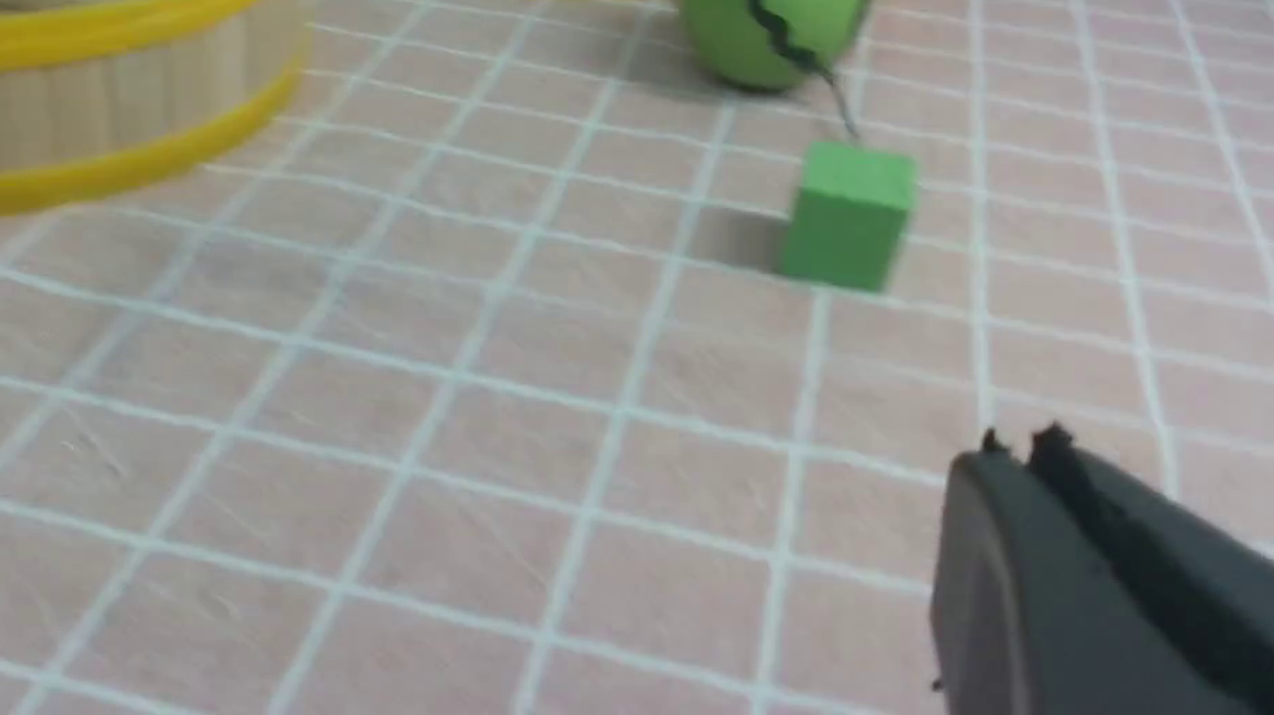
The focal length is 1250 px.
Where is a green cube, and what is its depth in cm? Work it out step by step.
Pixel: (847, 215)
Edge pixels: (831, 284), (865, 148)
Size in pixels = √((865 - 831)² + (284 - 148)²) = 140 px
Real size ≈ 4.5 cm
Depth = focal length × real size / size in pixels = 1250 × 4.5 / 140 = 40.2 cm
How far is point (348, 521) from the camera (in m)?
0.30
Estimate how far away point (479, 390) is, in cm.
34.7
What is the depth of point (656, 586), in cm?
29.3
